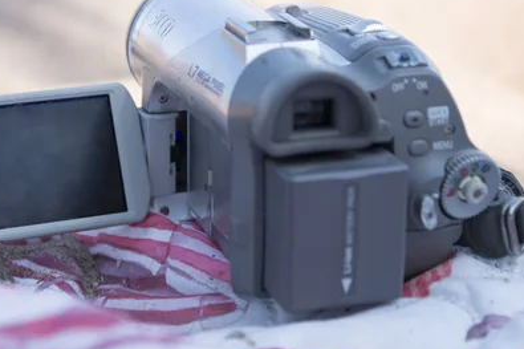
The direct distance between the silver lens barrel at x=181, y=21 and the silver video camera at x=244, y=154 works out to 9.4 centimetres.
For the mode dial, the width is 2.0 centimetres.
